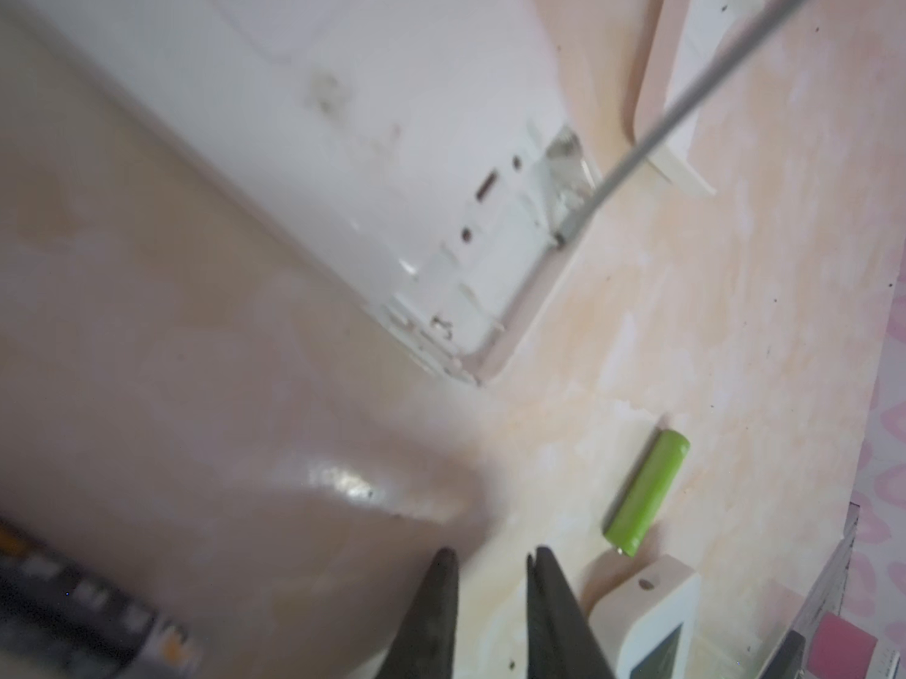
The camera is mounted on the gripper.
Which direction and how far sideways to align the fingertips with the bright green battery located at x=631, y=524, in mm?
Probably 49 mm right.
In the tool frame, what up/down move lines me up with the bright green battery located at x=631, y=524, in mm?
Move the gripper 28 mm down.
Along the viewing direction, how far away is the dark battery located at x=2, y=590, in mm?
About 46 mm from the camera.
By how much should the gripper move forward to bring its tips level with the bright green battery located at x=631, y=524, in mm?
Looks like 36 mm.
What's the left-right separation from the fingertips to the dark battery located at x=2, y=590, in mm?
Around 54 mm left.
